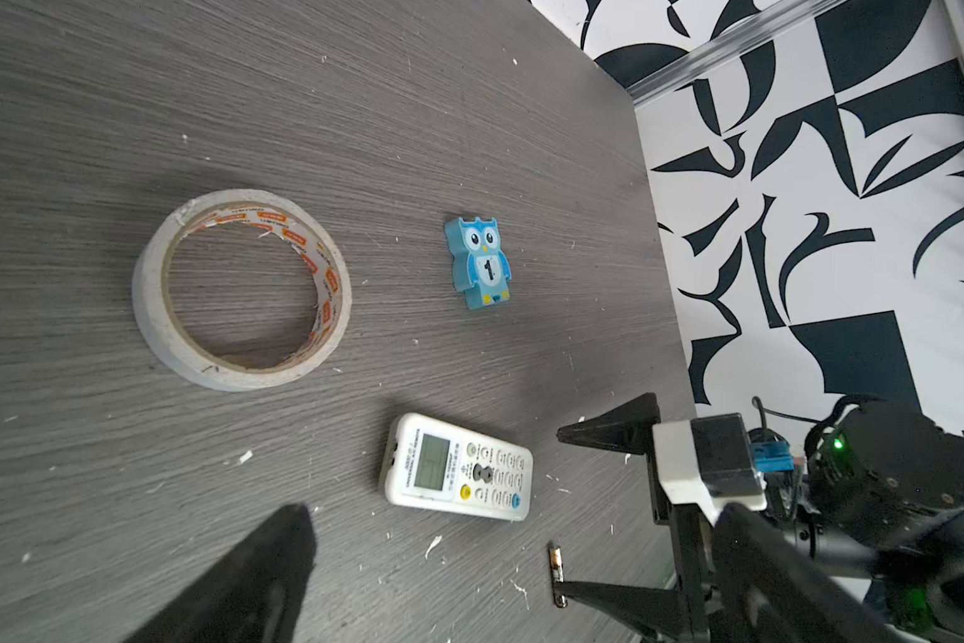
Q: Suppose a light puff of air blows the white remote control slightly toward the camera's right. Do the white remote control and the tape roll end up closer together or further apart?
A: further apart
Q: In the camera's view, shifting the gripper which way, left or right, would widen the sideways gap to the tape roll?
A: right
